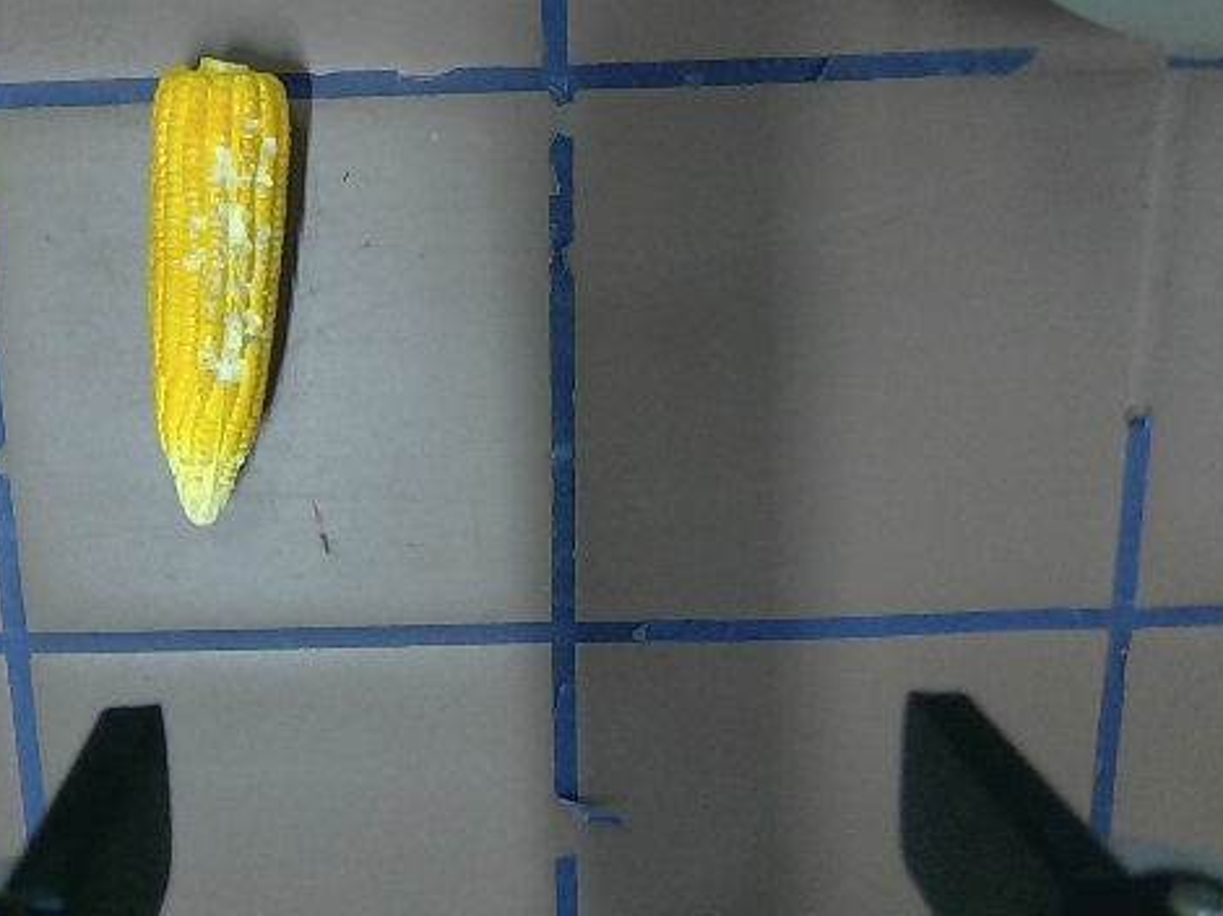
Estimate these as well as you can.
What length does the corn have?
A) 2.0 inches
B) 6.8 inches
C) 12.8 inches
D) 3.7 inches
B
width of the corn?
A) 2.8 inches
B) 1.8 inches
B
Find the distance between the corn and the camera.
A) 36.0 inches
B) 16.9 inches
B
